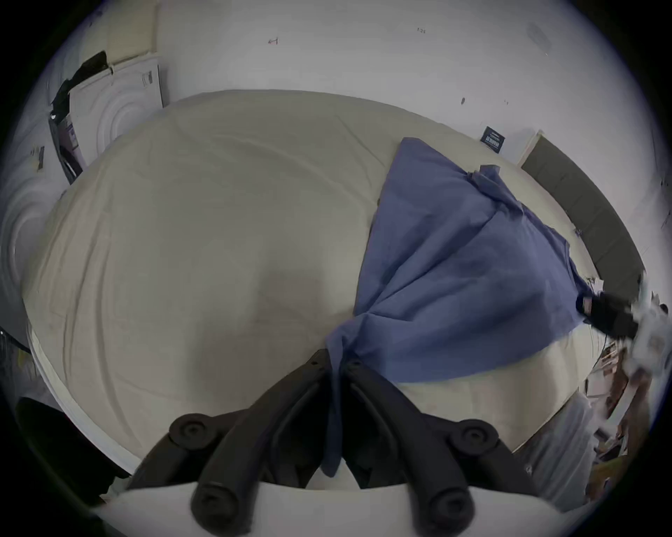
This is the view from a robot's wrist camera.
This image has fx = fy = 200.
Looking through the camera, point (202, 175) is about 18.9 cm away.
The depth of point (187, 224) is 14.9 cm.
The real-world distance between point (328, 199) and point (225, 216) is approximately 10.1 cm.
